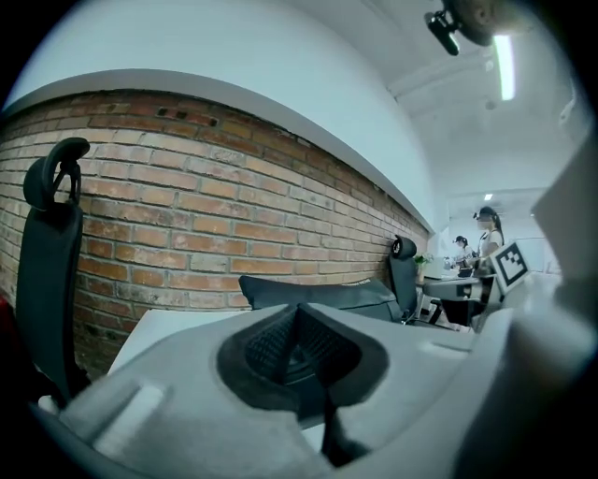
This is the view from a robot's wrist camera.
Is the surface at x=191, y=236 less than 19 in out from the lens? Yes.
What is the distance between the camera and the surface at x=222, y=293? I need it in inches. 15.6 in, roughly.
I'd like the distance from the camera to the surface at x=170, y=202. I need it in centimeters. I'd estimate 31.5 cm.
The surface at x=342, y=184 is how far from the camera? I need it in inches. 26.7 in.
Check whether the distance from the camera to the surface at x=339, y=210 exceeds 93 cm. No.
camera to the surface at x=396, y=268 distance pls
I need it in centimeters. It's about 83.0 cm away.
